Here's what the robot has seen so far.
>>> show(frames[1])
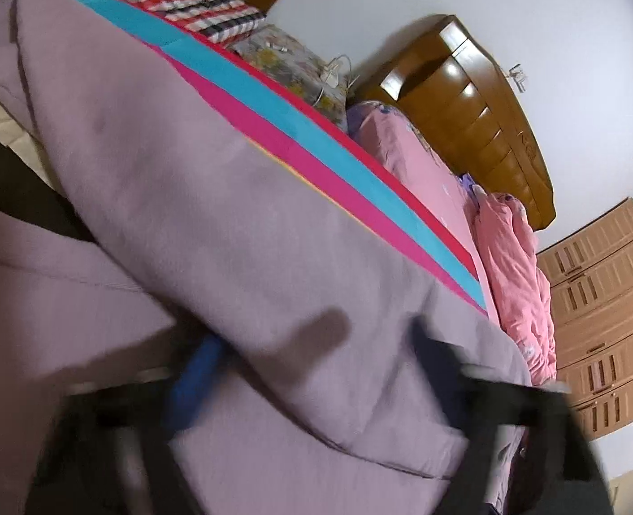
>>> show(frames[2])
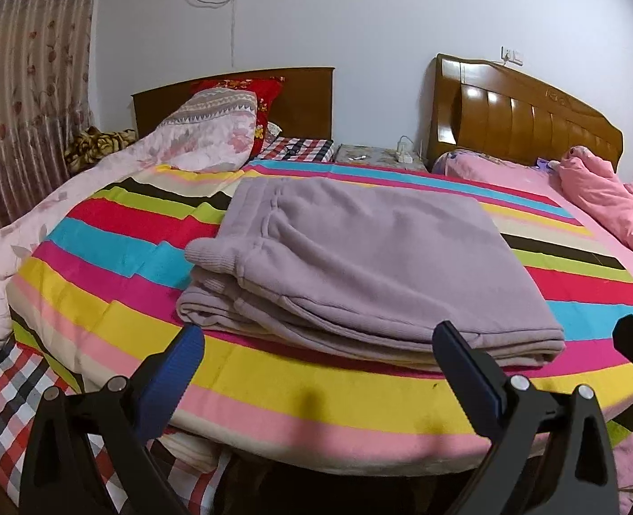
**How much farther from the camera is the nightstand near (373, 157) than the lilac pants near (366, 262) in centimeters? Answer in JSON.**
{"value_cm": 119.9}

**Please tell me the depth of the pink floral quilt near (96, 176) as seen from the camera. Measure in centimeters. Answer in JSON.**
{"value_cm": 88.0}

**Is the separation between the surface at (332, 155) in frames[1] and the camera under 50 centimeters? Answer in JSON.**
{"value": true}

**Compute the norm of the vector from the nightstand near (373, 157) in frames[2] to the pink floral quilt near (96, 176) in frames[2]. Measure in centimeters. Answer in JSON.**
{"value_cm": 139.1}

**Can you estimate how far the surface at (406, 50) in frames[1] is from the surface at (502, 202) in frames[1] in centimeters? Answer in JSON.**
{"value_cm": 85.7}

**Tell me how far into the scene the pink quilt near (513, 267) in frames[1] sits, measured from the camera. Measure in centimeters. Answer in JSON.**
{"value_cm": 87.4}

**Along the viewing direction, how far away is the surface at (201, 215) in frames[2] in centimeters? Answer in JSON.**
{"value_cm": 37.9}

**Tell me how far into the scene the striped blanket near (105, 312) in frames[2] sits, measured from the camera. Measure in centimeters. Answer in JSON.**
{"value_cm": 21.4}

